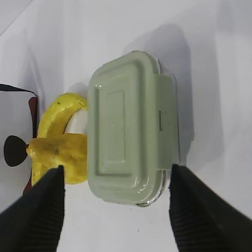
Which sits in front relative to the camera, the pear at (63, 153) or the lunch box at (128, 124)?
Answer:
the lunch box
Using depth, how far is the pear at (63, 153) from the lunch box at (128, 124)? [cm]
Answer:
around 12.1 centimetres
